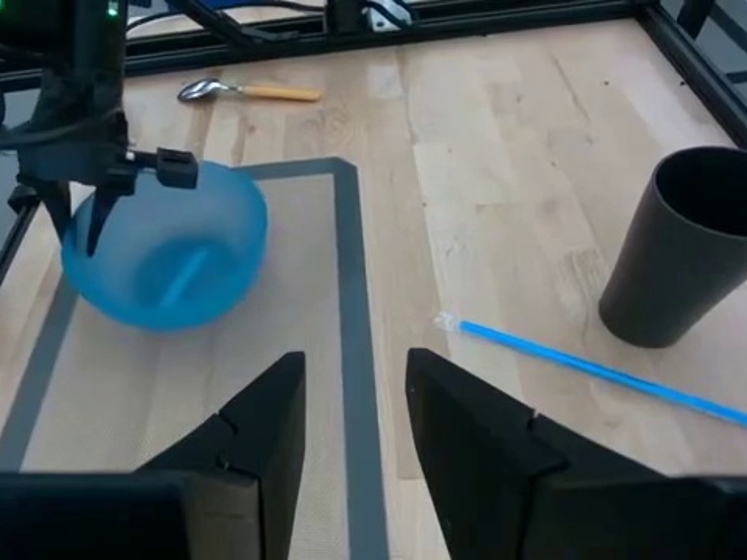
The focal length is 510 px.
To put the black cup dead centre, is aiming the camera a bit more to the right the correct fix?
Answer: Yes.
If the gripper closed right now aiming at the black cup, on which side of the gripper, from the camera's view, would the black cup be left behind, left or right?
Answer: Right.
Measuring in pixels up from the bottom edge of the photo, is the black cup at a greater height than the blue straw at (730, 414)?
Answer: Yes.
